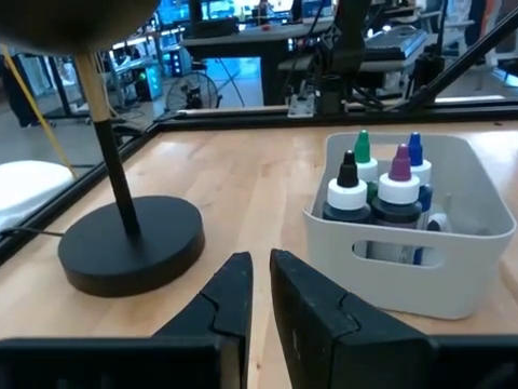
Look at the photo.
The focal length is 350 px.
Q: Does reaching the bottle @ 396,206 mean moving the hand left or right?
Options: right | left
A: right
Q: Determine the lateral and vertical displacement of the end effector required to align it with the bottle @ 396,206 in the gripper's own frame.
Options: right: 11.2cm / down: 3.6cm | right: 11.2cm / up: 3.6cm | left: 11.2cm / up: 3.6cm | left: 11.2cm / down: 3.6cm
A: right: 11.2cm / down: 3.6cm
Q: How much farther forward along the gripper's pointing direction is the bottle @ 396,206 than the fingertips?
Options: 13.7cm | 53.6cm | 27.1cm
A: 13.7cm
